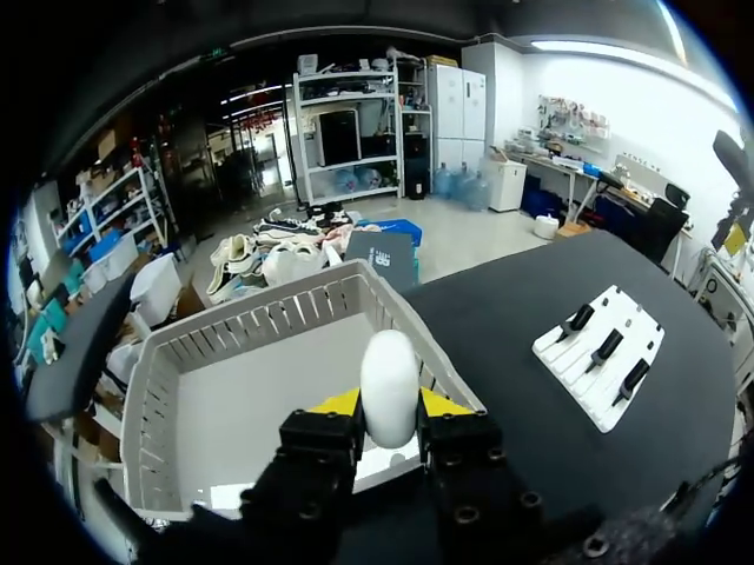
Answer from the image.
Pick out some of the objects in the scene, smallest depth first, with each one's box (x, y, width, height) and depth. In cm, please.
1. black handle tool: [556, 304, 39, 39]; 26.9 cm
2. white sneaker: [206, 264, 34, 41]; 75.8 cm
3. white cabinet: [430, 65, 34, 73]; 226.5 cm
4. white cabinet: [483, 160, 44, 52]; 233.7 cm
5. white refrigerator: [428, 65, 59, 107]; 235.1 cm
6. clear blue water bottle: [465, 172, 25, 40]; 248.7 cm
7. white cabinet: [462, 69, 25, 71]; 250.9 cm
8. white cabinet: [435, 138, 29, 33]; 280.6 cm
9. clear blue water bottle: [432, 162, 20, 37]; 289.9 cm
10. white cabinet: [461, 140, 23, 32]; 290.5 cm

